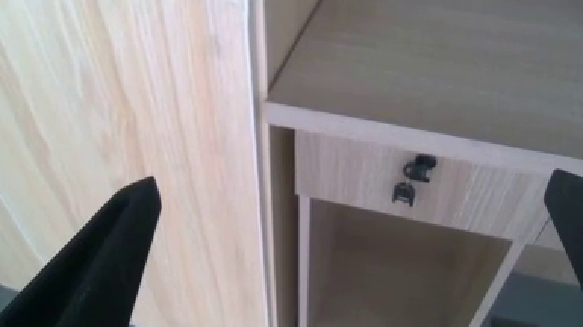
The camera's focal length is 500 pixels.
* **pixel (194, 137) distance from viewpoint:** 545mm
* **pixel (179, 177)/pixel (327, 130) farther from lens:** pixel (179, 177)
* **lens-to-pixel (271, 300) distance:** 741mm
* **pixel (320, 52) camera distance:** 550mm
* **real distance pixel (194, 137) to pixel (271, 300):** 315mm
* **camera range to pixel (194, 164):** 572mm
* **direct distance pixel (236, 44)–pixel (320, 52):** 124mm
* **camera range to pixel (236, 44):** 456mm
